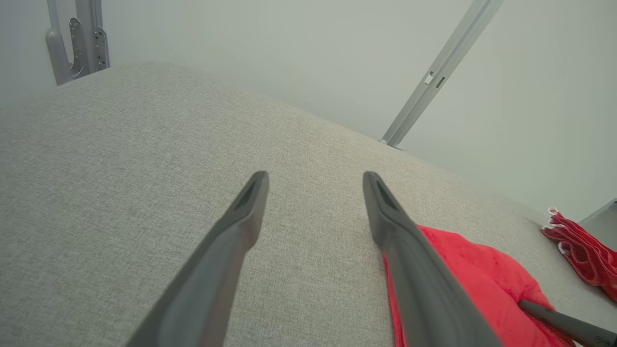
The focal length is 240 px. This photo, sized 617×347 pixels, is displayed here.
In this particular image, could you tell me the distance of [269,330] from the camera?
17.4 centimetres

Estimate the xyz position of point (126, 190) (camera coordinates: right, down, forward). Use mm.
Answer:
(-168, 25, 209)

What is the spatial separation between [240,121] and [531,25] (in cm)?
81.8

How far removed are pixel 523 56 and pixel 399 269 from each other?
35.28 inches

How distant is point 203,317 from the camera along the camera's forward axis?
0.177 feet

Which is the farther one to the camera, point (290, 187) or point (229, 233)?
point (290, 187)

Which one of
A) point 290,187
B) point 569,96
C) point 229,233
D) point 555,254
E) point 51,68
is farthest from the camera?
point 569,96

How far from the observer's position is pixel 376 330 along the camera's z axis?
200 mm

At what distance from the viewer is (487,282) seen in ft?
0.899

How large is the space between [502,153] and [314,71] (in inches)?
28.78

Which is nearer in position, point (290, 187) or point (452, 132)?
point (290, 187)

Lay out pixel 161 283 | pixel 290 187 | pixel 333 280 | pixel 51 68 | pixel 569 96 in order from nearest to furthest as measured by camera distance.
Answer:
pixel 161 283 < pixel 333 280 < pixel 290 187 < pixel 51 68 < pixel 569 96

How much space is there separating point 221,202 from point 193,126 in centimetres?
12.8

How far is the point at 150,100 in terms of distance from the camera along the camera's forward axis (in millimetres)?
320

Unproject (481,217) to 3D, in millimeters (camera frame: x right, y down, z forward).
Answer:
(299, 93, 401)

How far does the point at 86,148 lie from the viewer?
0.226m

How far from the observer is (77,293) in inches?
5.82

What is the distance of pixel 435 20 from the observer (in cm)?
62.0

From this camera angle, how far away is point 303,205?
268 mm

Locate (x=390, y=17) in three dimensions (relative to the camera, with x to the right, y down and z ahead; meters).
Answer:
(0.216, -0.393, 0.623)

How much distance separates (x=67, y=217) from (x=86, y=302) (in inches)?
2.87

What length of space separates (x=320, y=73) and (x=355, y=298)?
651 millimetres

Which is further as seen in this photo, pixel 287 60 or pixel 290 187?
pixel 287 60
